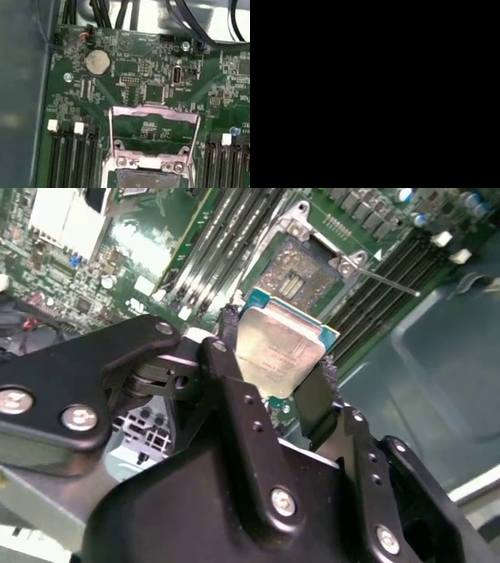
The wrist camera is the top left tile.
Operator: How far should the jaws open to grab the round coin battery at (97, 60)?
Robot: 2.2 centimeters
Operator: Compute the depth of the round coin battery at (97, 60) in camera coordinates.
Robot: 26.2 centimeters
